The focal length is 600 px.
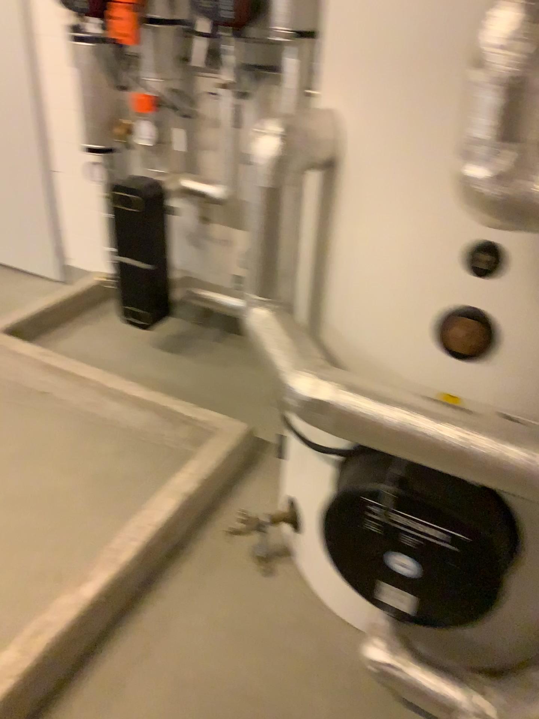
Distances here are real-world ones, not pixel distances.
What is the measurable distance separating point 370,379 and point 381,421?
0.11m

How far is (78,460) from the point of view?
2.06m

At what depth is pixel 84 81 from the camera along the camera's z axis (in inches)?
106

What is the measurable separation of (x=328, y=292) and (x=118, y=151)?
182cm

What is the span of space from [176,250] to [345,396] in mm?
1840

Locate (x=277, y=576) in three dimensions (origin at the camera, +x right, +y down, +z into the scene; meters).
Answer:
(0.03, 0.63, 1.68)

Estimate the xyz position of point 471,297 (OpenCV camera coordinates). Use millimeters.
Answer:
(358, -95, 1054)

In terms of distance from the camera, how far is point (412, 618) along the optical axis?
128 cm

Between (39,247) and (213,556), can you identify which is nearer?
(213,556)

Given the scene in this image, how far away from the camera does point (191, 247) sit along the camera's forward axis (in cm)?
268

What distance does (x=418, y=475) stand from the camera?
1.19 m

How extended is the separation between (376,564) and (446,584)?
15 centimetres

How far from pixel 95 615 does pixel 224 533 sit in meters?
0.46

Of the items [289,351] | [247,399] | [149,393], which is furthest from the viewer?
[247,399]

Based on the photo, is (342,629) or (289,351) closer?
(289,351)

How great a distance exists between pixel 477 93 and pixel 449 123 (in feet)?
0.45

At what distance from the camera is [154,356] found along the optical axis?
104 inches

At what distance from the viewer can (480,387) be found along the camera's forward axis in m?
1.12

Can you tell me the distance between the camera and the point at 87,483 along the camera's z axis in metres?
1.97

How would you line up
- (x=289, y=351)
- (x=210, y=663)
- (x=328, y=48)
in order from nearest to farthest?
(x=328, y=48)
(x=289, y=351)
(x=210, y=663)

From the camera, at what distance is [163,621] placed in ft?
5.08

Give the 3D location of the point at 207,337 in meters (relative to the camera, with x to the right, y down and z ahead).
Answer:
(-0.29, -0.07, 2.88)

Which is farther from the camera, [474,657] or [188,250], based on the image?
[188,250]
